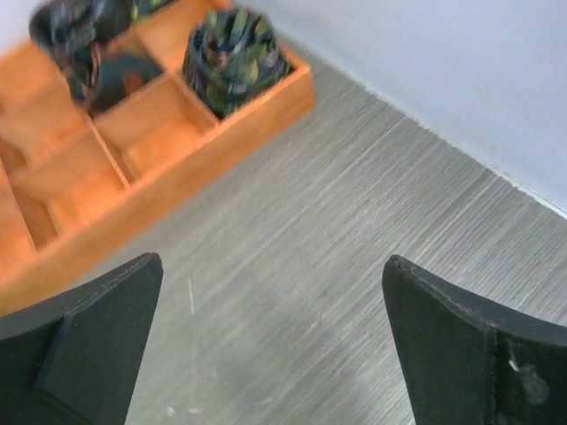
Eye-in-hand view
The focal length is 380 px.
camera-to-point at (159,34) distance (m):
0.373
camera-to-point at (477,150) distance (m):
0.306
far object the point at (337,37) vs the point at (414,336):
point at (337,37)
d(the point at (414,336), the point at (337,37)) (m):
0.329
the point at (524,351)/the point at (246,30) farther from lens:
point at (246,30)
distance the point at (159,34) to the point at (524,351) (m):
0.401
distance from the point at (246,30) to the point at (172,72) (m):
0.078
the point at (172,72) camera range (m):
0.337
